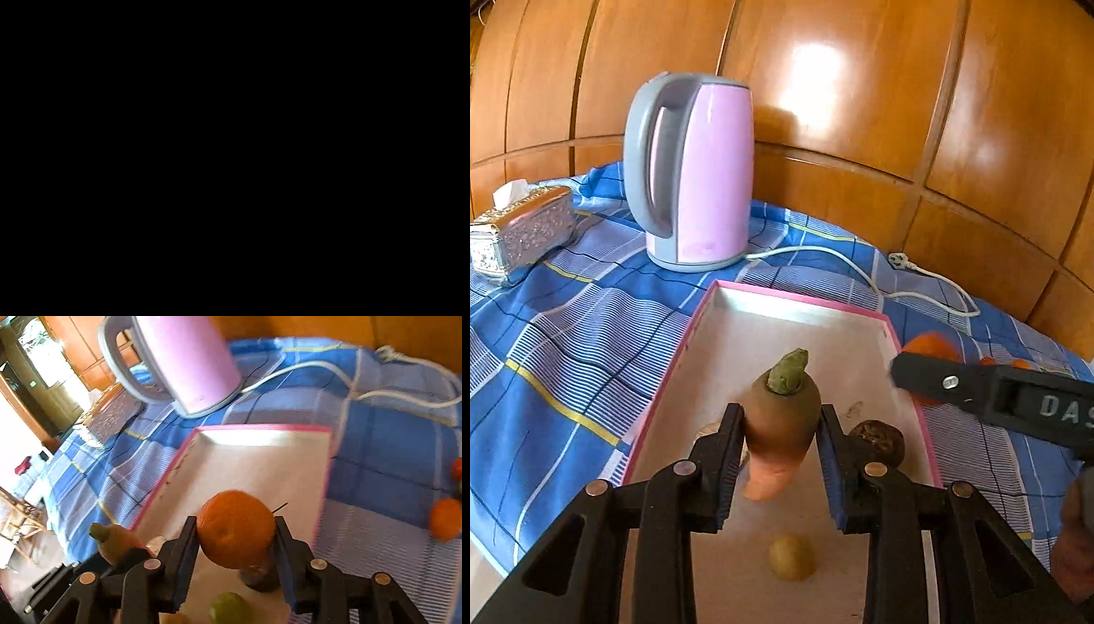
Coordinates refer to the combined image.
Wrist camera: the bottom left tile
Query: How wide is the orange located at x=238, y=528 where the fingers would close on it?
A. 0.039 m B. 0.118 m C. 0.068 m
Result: A. 0.039 m
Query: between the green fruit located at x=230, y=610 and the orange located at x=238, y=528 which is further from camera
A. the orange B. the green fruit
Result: B. the green fruit
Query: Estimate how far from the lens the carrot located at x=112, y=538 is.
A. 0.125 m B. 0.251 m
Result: A. 0.125 m
